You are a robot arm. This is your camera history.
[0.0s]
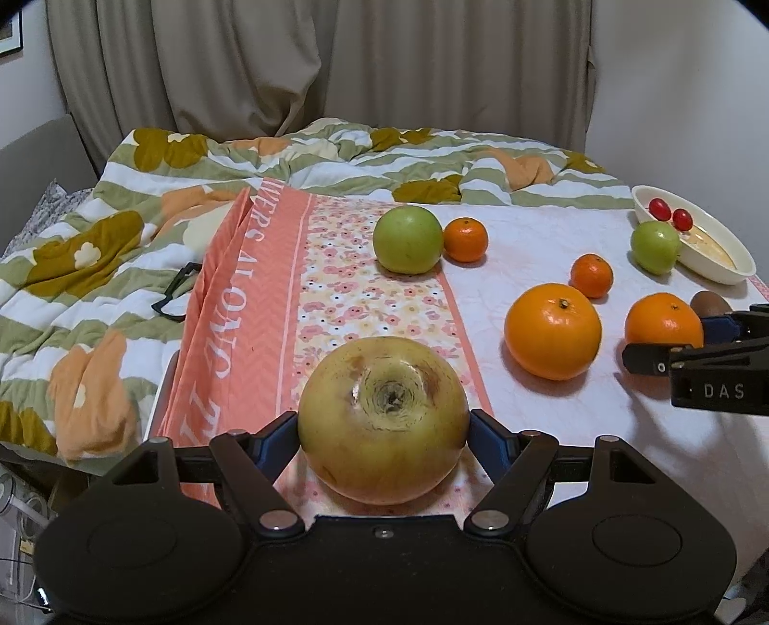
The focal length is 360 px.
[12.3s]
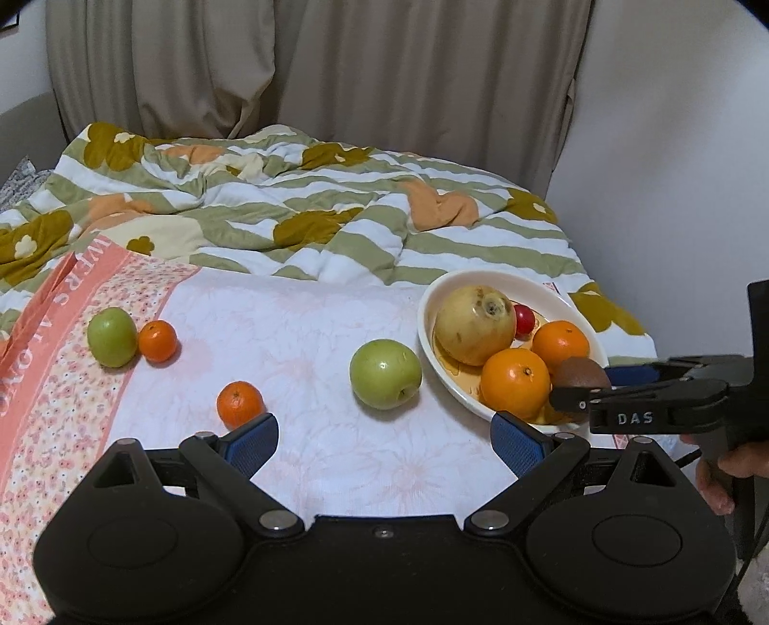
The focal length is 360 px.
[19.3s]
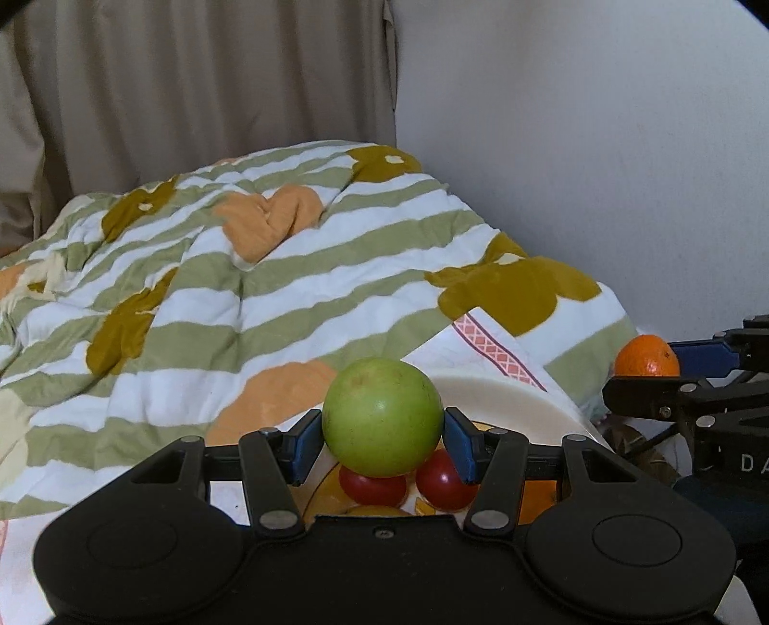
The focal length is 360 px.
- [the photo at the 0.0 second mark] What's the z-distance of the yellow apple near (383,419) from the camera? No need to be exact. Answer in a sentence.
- The estimated depth of the yellow apple near (383,419) from the camera is 12cm.
